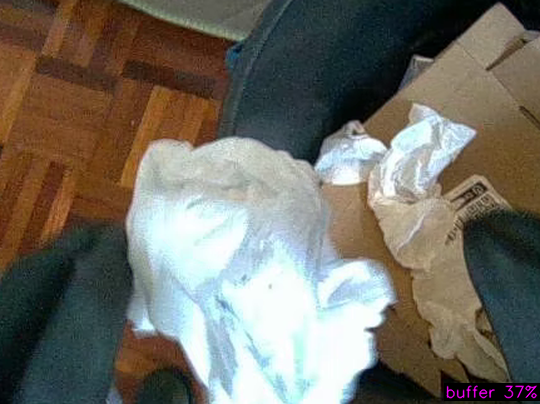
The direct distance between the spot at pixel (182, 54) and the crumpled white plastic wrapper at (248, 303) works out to 59 cm.
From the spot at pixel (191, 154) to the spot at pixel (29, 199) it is 63 cm.
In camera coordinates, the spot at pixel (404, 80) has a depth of 37 cm.
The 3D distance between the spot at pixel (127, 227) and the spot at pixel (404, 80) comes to 31 cm.
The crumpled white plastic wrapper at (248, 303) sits 9 cm from the camera.
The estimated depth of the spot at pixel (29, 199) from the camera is 67 cm.
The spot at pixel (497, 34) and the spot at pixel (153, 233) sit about 29 cm from each other.
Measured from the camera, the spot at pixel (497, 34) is 31 cm away.
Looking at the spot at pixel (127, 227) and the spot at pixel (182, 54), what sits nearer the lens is the spot at pixel (127, 227).
